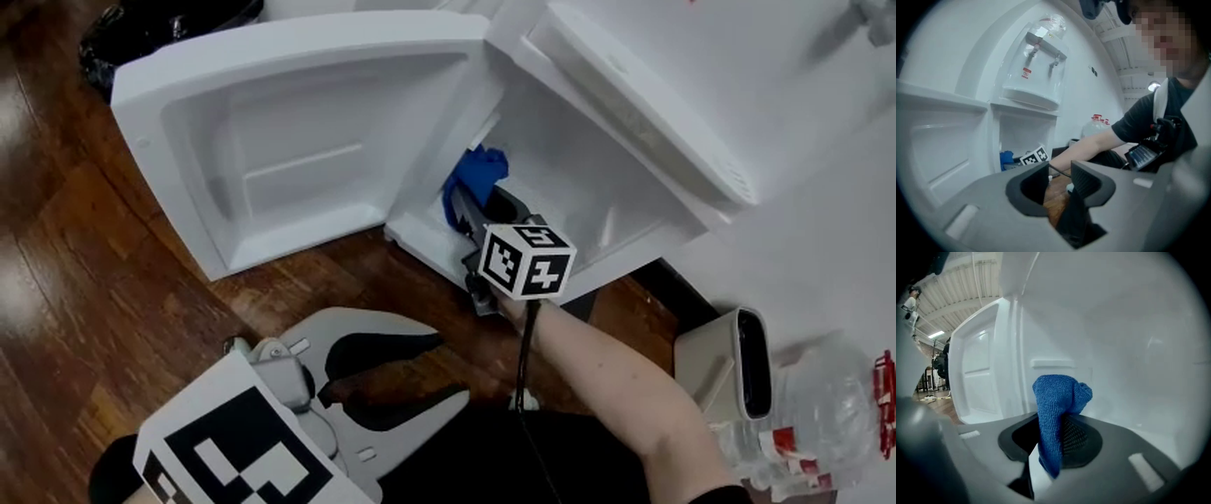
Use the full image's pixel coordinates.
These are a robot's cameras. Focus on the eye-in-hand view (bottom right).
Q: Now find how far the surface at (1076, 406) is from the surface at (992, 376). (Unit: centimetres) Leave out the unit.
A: 19.0
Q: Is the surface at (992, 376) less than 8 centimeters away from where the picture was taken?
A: no
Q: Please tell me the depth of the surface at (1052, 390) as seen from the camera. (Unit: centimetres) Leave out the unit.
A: 9.0
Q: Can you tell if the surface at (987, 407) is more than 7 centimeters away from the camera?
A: yes
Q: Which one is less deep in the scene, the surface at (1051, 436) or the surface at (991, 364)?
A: surface at (1051, 436)
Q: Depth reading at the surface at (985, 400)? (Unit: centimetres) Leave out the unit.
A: 16.1
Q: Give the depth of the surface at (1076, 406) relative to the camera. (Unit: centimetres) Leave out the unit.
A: 9.3
